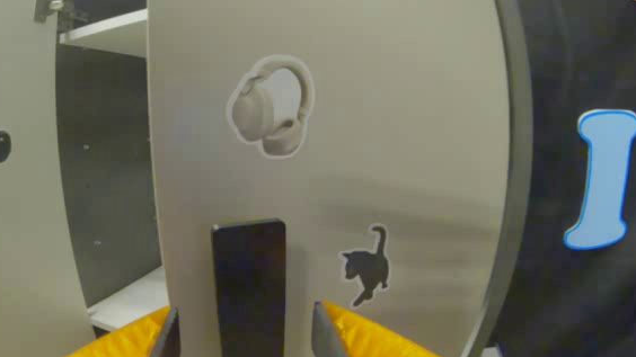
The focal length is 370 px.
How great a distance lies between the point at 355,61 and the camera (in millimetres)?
196

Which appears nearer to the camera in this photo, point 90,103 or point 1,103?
point 1,103

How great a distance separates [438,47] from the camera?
22.1cm

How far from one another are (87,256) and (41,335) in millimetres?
152

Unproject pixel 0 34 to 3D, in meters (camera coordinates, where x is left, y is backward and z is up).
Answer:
(0.331, -0.247, 0.178)

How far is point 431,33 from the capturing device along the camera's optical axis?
8.53 inches

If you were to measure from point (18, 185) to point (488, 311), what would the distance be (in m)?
0.504

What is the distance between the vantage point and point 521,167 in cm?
26.3

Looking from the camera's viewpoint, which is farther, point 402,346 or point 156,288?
point 156,288

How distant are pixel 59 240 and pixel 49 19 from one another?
1.051 feet

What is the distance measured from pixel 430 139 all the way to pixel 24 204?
1.350 feet

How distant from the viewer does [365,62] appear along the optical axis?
0.199 m

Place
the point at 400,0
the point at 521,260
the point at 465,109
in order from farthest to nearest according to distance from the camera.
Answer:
the point at 521,260 → the point at 465,109 → the point at 400,0

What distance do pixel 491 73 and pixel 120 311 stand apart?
55.4 cm

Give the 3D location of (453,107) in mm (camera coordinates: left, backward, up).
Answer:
(-95, -234, 53)

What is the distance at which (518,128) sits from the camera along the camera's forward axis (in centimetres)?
25.8

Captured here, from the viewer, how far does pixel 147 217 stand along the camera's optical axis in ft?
1.858

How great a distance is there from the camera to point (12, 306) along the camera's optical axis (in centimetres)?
27.8

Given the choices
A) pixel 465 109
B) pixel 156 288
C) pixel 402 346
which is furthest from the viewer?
pixel 156 288

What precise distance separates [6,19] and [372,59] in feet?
1.272

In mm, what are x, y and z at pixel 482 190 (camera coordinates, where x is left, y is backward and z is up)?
(-127, -259, -12)

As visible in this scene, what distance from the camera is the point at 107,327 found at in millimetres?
397

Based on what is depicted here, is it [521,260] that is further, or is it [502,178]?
[521,260]
